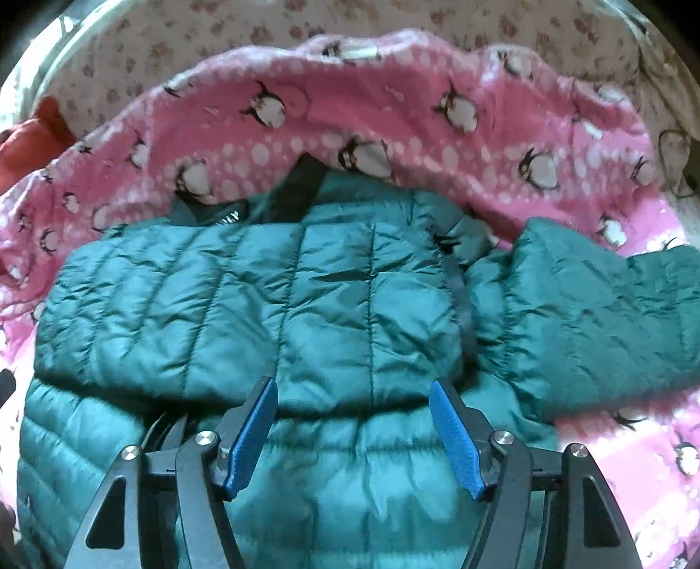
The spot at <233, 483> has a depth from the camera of 5.6 centimeters.
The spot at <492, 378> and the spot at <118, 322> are 23.4 centimeters apart.
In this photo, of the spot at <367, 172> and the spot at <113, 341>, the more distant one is the spot at <367, 172>.
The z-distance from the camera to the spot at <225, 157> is 24.9 centimeters.
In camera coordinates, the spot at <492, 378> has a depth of 12.9 centimeters.
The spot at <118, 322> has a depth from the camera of 13.7 centimeters.
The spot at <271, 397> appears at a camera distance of 10.3 centimeters.
